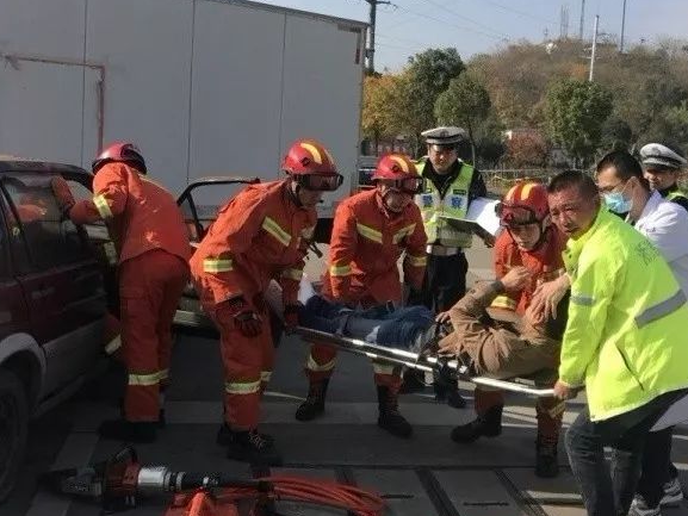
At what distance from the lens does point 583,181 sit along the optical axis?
3.54m

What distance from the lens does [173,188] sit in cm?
889

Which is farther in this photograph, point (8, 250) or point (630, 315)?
point (8, 250)

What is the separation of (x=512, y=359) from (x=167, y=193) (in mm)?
2385

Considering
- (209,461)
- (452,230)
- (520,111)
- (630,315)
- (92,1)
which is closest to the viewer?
(630,315)

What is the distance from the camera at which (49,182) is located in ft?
16.5

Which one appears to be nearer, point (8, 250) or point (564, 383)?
point (564, 383)

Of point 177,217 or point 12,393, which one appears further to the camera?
point 177,217

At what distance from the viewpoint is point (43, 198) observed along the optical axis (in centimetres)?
488

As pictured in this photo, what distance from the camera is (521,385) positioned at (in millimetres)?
4217

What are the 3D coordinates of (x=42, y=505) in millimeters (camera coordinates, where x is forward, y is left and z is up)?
(4235, 1447, -1193)

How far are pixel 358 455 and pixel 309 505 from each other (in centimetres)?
82

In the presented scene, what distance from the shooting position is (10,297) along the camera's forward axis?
415 centimetres

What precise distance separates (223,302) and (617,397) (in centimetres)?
225

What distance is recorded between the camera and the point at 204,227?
25.0ft

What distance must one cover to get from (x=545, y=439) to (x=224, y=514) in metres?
2.30

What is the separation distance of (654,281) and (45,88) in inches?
245

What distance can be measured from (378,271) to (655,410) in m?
2.45

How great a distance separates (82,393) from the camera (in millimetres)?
6090

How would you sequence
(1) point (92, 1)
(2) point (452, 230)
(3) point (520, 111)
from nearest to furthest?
(2) point (452, 230)
(1) point (92, 1)
(3) point (520, 111)

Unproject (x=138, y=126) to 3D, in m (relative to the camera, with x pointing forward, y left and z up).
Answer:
(8.54, 2.01, 1.29)

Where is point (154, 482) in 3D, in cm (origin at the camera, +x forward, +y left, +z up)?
(403, 87, -103)

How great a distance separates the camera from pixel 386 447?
5.30 meters
